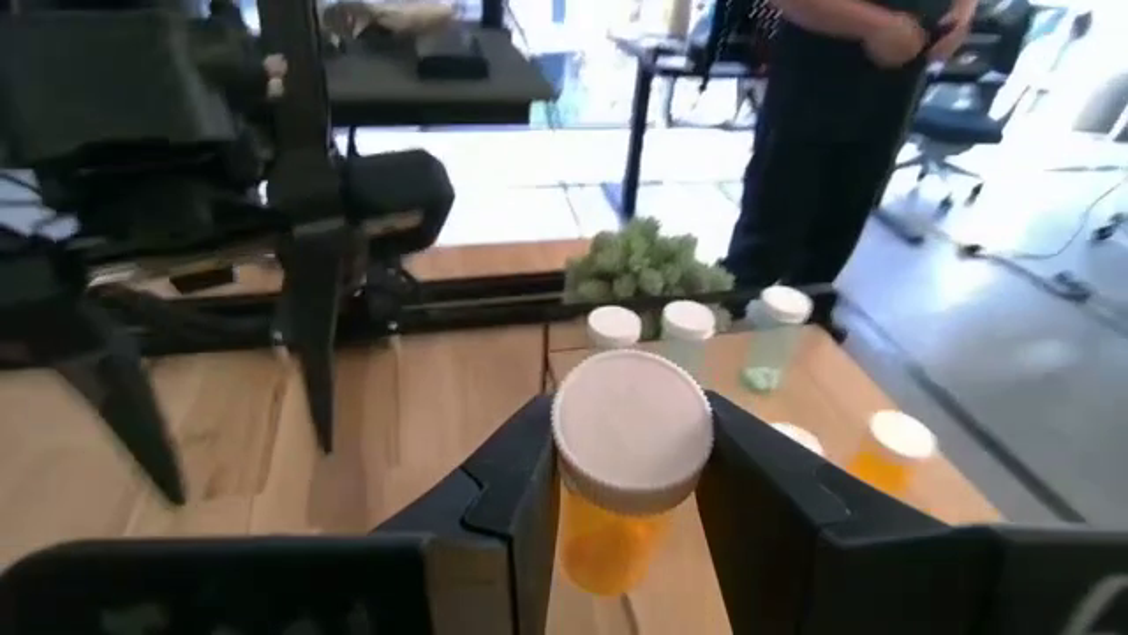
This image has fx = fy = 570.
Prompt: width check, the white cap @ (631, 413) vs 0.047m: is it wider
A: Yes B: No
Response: B

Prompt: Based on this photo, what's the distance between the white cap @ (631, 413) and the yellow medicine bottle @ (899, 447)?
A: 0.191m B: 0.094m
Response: A

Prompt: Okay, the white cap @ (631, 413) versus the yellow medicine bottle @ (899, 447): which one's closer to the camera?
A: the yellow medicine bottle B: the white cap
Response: B

